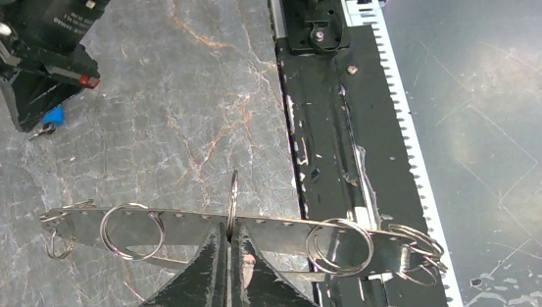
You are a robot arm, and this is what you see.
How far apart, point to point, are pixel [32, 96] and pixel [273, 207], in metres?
0.24 metres or so.
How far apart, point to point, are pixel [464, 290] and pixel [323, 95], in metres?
0.23 metres or so.
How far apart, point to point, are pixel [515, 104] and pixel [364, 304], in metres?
0.28 metres or so.
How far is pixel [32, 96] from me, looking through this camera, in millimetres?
That's 333 millimetres.
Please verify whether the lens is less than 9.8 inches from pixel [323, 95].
nope
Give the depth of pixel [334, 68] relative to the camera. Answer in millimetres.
Roughly 485 millimetres.
